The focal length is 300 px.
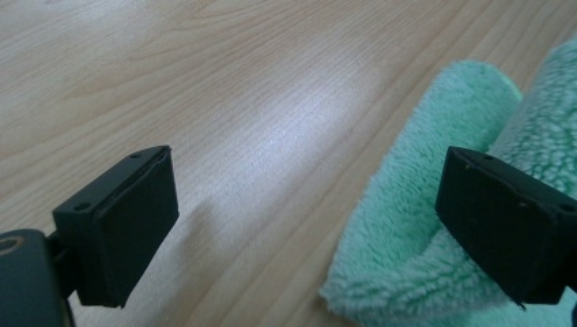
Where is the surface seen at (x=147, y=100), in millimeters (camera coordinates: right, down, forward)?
(-66, -30, 138)

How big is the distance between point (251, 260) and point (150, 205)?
5.3 cm

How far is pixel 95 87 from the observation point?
0.449ft

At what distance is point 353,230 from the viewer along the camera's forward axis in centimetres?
11.0

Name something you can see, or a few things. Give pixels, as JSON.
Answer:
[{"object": "cloth", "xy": [436, 225]}]

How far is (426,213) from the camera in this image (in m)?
0.109

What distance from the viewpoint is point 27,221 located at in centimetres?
11.5

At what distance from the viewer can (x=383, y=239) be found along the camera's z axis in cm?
10.5

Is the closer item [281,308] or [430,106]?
[281,308]

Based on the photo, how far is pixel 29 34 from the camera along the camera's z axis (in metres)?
0.142

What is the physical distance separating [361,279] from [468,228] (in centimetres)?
3.6

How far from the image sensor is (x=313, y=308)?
0.381 ft

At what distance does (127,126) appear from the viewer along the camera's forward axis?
13.2 centimetres

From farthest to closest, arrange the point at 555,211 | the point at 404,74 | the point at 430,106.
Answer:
1. the point at 404,74
2. the point at 430,106
3. the point at 555,211

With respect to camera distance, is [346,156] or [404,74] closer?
[346,156]

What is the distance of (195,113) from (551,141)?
0.437 ft

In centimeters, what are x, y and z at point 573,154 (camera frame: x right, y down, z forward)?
(8.1, -0.3, 8.3)

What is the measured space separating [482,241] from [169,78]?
0.464 ft
